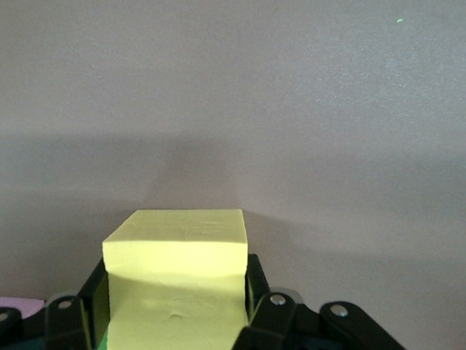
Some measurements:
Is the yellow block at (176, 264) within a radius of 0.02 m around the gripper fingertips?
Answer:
No.
